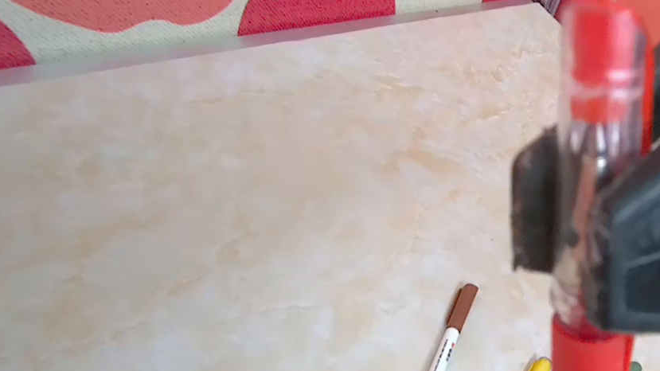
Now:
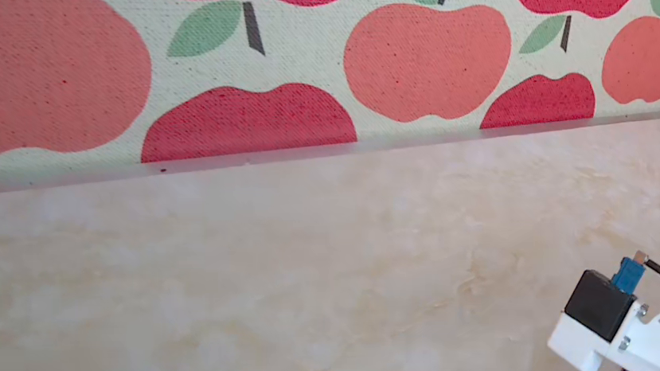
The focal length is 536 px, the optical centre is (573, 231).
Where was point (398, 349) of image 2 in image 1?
[127, 352]
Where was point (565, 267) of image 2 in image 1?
[370, 204]
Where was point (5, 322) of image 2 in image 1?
out of view
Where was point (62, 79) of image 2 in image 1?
out of view
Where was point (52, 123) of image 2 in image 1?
out of view
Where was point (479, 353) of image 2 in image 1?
[255, 332]
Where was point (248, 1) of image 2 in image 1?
out of view
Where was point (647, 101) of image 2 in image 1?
out of view
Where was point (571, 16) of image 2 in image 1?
out of view
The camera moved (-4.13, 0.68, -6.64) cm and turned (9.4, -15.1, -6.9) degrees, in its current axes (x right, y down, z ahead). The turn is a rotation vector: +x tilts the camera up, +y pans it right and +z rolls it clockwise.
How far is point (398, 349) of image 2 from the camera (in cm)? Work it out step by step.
Match in image 1: (127, 352)
Lens distortion: small, but non-square pixels can throw off triangulation
Depth ≈ 41.9 cm
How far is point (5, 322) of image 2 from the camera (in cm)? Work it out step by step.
Match in image 1: out of view, so can't triangulate
Depth ≈ 34.2 cm
